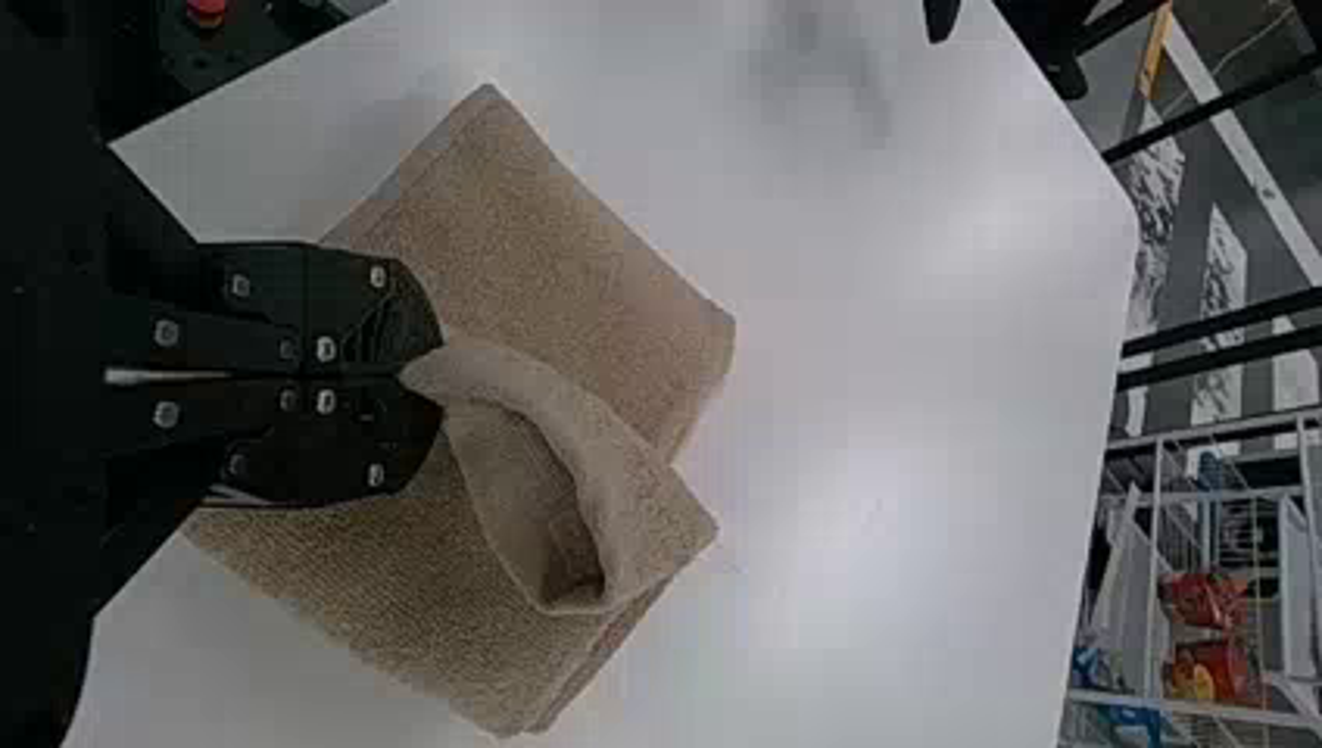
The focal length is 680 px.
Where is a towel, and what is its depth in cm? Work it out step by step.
Pixel: (547, 232)
Opposite edges: (319, 621), (644, 242)
Apparent size = sqrt((644 - 319)^2 + (621 - 242)^2) = 499 px
Physical size: about 20.8 cm
Distance = focal length * physical size / apparent size = 680 * 20.8 / 499 = 28.3 cm
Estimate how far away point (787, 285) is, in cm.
42.6
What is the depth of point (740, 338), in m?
0.39
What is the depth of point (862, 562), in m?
0.40
